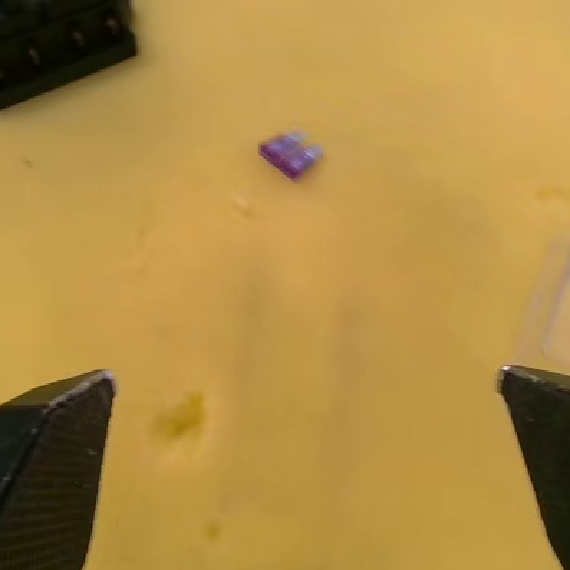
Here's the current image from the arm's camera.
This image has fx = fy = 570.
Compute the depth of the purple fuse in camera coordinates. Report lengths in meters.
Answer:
0.209 m.
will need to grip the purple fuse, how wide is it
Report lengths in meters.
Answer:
0.019 m.
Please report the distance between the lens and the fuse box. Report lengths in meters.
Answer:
0.206 m.
